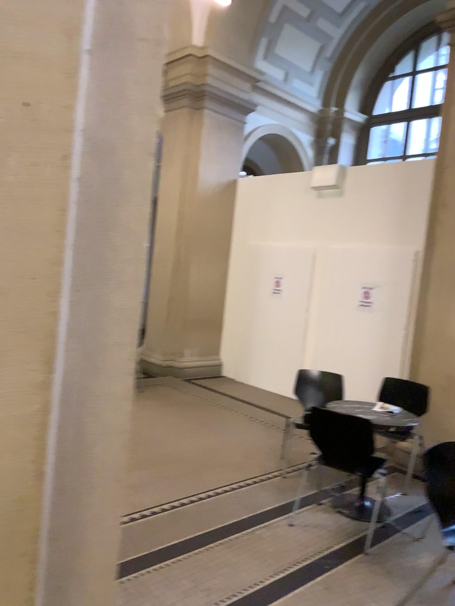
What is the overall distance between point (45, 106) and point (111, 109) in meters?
0.23

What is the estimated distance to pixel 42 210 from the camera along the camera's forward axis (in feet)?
3.43

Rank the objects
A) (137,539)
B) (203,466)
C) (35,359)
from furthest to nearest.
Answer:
(203,466) > (137,539) > (35,359)

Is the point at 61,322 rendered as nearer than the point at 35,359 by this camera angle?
No

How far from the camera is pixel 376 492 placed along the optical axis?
3.29 meters

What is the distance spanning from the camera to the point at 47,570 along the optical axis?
1.28 m

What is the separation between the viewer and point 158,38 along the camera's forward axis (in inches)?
48.9

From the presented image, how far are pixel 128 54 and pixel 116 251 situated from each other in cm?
47

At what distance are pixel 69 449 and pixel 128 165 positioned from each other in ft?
2.38

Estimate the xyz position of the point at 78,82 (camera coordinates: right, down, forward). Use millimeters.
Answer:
(-356, -518, 1197)

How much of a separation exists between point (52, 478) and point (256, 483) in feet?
9.55

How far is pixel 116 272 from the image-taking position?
4.16ft

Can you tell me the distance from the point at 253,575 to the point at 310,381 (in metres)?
2.06

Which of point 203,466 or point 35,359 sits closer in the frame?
point 35,359

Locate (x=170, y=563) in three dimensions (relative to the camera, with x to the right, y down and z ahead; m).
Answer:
(-0.32, 1.43, 2.75)

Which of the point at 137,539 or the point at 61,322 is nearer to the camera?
the point at 61,322

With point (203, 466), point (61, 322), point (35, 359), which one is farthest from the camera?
point (203, 466)

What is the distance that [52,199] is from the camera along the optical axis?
105 cm

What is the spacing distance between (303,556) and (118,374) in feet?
7.27

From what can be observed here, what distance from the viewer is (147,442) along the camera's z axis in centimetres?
450

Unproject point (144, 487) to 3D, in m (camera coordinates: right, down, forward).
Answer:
(-0.60, 1.34, 3.62)

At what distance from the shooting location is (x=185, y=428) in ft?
16.3

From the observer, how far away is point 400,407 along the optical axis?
13.1ft
